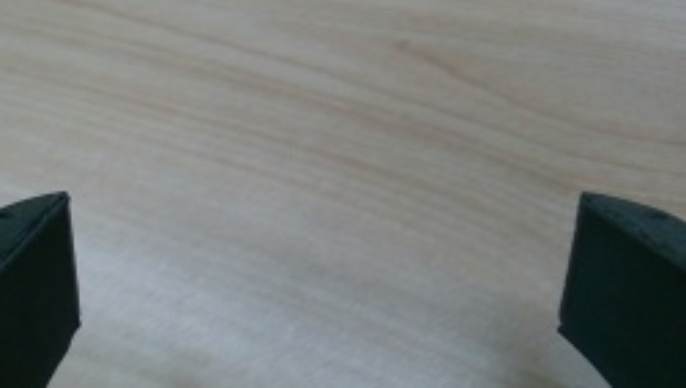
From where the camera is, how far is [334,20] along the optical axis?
16.4cm

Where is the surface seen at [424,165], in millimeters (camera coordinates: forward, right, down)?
(142, 19, -7)

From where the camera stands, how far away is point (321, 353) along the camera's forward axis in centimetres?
12.2

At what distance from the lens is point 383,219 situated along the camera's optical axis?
13.6cm

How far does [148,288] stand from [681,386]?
0.098 m

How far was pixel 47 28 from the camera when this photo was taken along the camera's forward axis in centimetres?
16.6

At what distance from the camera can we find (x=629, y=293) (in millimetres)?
87

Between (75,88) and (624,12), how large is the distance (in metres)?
0.147

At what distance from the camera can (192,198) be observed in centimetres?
13.8

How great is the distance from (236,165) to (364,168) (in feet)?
0.101

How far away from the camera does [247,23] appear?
0.164 metres

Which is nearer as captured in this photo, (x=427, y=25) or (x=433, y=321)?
(x=433, y=321)

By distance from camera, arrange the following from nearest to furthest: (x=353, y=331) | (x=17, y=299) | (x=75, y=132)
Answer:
(x=17, y=299) → (x=353, y=331) → (x=75, y=132)

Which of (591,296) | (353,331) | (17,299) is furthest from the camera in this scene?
(353,331)

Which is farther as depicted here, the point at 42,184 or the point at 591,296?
the point at 42,184

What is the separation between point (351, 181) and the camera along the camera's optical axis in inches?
5.52

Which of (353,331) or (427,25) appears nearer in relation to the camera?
(353,331)

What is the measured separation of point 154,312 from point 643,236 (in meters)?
0.093

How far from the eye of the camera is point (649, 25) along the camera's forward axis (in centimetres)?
16.0

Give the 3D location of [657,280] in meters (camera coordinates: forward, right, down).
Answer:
(0.082, 0.040, 0.011)

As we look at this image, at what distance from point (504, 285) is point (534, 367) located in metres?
0.017

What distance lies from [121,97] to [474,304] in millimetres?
103

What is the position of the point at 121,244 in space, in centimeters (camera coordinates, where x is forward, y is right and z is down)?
(13.3, -5.2, 1.2)
